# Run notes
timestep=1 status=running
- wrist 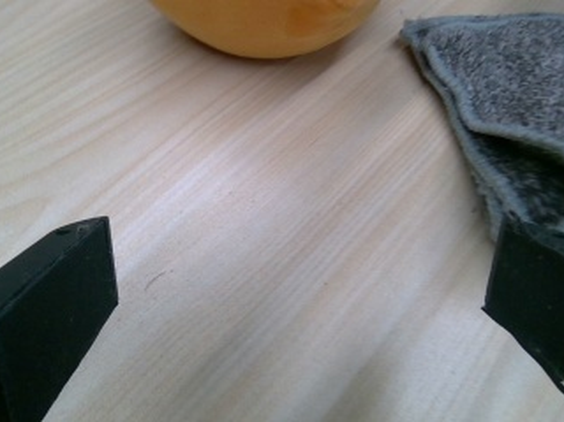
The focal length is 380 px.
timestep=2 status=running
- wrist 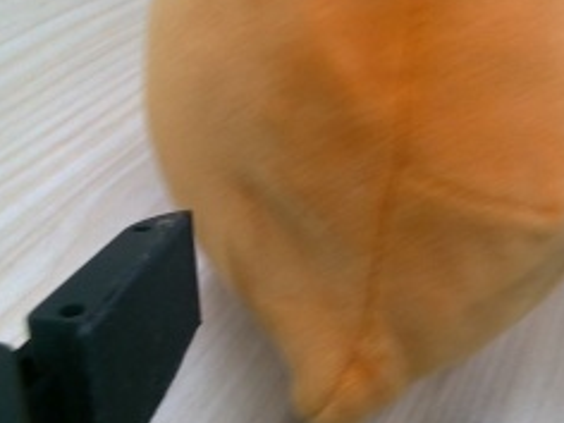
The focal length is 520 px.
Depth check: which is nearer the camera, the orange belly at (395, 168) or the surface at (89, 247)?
orange belly at (395, 168)

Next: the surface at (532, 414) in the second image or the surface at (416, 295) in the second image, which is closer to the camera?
surface at (416, 295) in the second image

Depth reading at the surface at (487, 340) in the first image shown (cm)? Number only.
13.6

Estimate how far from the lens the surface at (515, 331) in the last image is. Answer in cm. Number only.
14.8

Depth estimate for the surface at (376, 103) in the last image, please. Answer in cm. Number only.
7.2

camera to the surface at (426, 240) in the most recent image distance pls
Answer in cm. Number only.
7.7

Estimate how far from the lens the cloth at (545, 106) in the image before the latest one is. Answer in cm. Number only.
16.6

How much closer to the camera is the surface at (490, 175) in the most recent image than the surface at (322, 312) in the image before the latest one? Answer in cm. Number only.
6.5

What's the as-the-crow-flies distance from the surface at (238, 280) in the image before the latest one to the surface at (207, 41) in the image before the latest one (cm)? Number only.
11.8

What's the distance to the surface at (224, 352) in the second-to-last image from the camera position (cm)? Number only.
12.8

